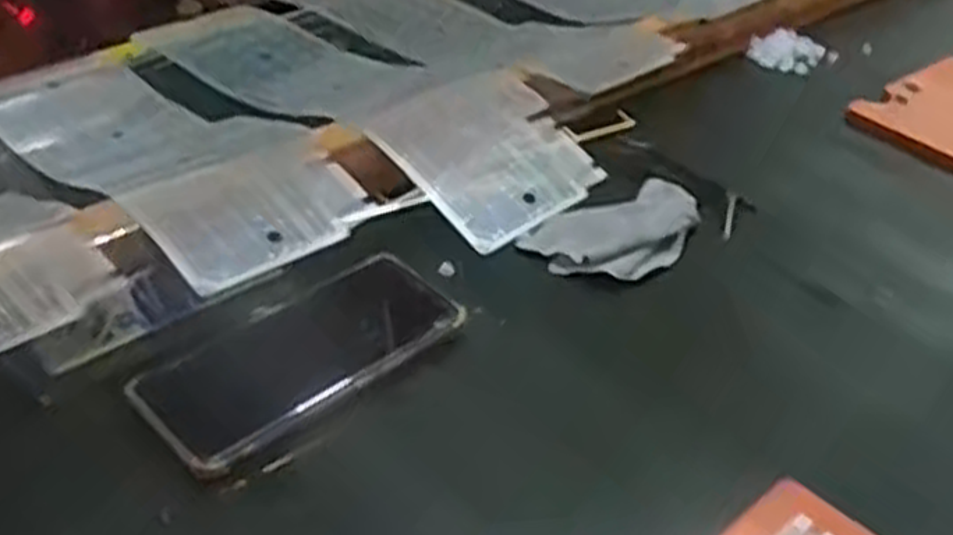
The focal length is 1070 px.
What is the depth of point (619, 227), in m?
0.669
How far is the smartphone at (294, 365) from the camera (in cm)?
56.3
